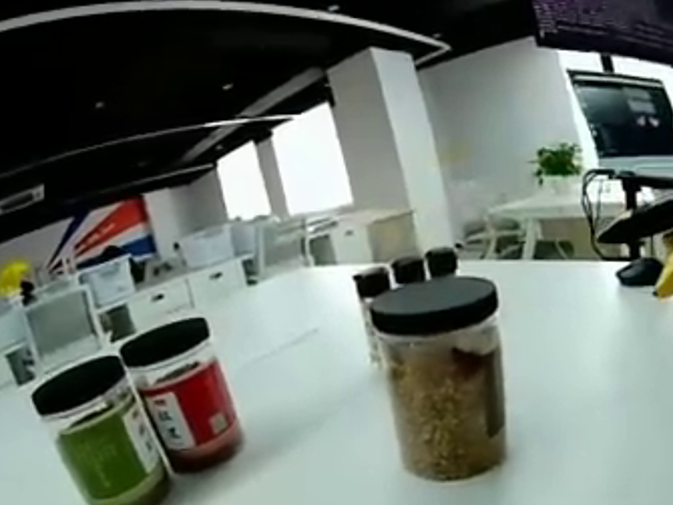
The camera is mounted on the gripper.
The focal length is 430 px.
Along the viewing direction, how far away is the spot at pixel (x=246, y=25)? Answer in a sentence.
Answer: I'd estimate 11.0ft.
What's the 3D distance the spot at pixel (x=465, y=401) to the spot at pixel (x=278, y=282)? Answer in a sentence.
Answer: It's about 3.5ft.
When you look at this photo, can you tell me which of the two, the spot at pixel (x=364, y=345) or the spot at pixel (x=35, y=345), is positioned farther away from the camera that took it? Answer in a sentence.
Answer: The farther one is the spot at pixel (x=35, y=345).
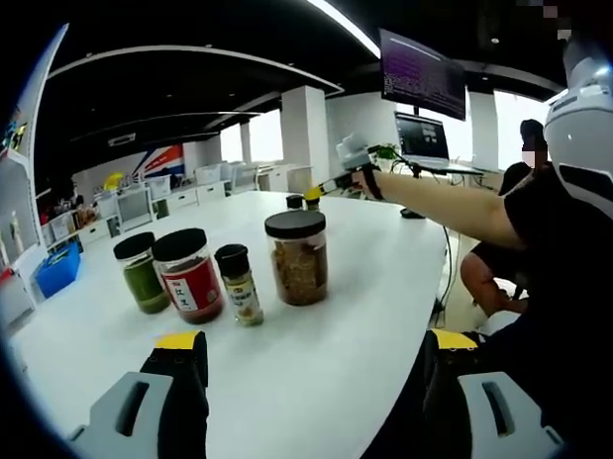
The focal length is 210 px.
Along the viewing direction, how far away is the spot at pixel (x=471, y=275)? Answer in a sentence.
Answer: I'd estimate 2.4ft.
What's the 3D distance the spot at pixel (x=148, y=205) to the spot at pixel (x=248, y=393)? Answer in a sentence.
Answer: It's about 7.9ft.
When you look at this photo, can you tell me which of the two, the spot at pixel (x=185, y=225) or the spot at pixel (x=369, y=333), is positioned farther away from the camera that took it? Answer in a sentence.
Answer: The farther one is the spot at pixel (x=185, y=225).
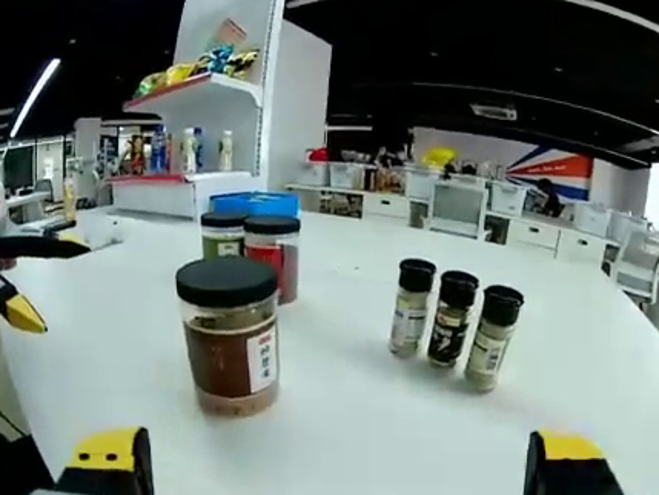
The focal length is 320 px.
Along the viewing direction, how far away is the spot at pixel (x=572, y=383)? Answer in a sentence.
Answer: I'd estimate 0.9ft.
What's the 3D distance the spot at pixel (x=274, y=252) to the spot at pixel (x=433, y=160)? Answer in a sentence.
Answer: It's about 7.2ft.
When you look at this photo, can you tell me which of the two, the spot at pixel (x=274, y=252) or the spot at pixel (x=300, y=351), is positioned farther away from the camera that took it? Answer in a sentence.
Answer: The farther one is the spot at pixel (x=274, y=252).
